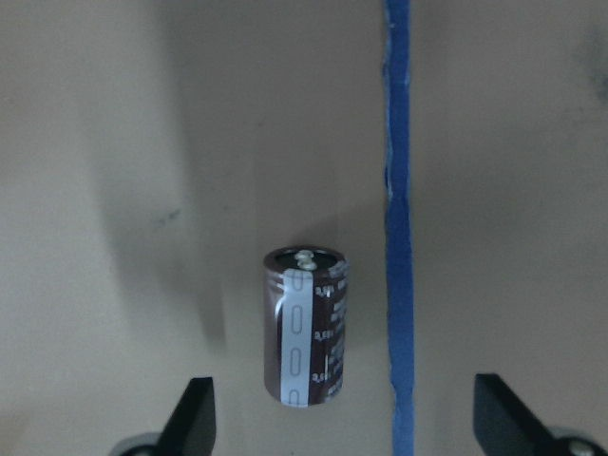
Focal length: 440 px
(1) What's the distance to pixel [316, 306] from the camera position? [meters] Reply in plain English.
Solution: The z-distance from the camera to pixel [316, 306] is 0.143 meters.
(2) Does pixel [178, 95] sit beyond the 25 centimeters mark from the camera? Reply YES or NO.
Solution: NO.
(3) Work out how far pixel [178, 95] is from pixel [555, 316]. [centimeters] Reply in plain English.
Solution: The distance from pixel [178, 95] to pixel [555, 316] is 17.4 centimeters.
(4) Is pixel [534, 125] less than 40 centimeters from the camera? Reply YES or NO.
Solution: YES.
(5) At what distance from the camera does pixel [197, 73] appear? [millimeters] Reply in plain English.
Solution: Relative to the camera, pixel [197, 73] sits at a depth of 148 millimeters.
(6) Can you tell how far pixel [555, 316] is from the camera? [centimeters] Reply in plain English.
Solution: The depth of pixel [555, 316] is 18.5 centimeters.
